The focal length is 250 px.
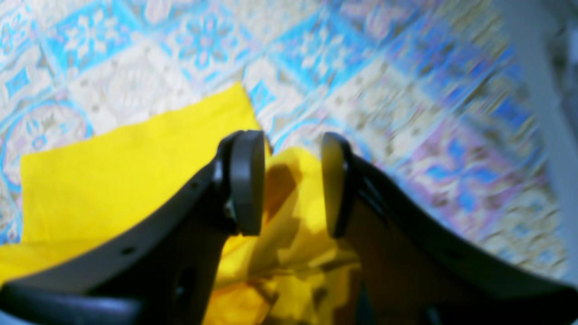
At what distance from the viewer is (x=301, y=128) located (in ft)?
0.747

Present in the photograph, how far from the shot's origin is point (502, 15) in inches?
11.41

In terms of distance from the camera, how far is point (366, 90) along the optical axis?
24.5 centimetres

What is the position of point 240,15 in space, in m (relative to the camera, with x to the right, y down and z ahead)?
(-0.055, -0.162, 0.271)

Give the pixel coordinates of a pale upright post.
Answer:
(537, 90)

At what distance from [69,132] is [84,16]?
0.140m

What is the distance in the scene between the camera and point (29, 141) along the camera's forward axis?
213 mm

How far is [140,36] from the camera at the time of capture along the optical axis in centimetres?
25.6

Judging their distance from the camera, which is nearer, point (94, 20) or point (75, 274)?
point (75, 274)

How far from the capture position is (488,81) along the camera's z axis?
25.4 centimetres

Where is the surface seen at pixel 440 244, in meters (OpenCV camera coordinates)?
(0.035, 0.019, 0.057)

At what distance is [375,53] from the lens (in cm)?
26.1

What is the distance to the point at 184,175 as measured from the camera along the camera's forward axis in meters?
0.206

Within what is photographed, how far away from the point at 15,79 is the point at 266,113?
24.7 centimetres

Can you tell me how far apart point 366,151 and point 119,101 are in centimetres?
23.2

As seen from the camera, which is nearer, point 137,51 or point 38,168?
point 38,168

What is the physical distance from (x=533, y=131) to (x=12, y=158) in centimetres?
47.2

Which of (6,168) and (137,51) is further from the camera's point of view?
(137,51)
